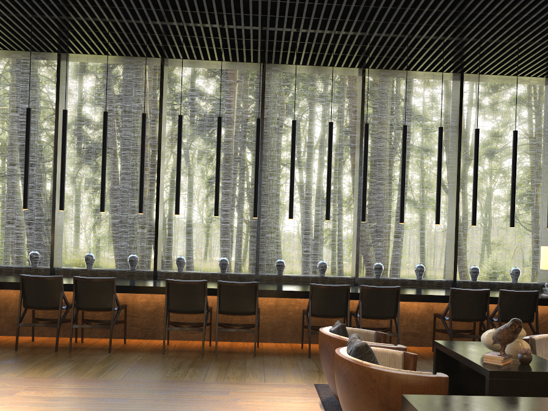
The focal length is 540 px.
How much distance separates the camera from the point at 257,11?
21.9ft

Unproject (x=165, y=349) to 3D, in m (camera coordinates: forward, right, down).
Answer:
(6.16, -1.25, 1.66)

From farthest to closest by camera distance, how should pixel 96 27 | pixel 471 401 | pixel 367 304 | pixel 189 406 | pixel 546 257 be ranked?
1. pixel 96 27
2. pixel 367 304
3. pixel 546 257
4. pixel 189 406
5. pixel 471 401

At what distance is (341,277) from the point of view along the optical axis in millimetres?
8105

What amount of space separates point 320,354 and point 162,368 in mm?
1880

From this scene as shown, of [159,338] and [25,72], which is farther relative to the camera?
[25,72]

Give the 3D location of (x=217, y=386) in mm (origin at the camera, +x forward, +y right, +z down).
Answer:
(4617, -490, 1574)

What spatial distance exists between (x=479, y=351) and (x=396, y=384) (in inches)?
50.7

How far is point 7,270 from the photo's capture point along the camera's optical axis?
26.1 ft

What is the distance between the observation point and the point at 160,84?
8.14 meters

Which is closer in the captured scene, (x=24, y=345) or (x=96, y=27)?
(x=24, y=345)

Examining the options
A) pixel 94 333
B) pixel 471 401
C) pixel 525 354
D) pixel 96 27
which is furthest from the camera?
pixel 96 27

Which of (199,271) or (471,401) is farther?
(199,271)

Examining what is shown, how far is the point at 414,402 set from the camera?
251 cm

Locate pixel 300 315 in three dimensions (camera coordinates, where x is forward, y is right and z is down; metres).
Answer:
(6.78, 0.33, 1.40)

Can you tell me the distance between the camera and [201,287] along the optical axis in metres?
6.01

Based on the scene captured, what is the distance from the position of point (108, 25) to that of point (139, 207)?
7.59 feet

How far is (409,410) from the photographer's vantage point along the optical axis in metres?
2.51

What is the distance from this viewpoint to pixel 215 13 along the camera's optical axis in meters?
6.53

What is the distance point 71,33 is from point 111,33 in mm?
517

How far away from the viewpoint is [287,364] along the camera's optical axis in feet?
18.3

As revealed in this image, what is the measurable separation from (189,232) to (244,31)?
47.8 feet

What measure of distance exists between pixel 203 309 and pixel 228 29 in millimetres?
3565
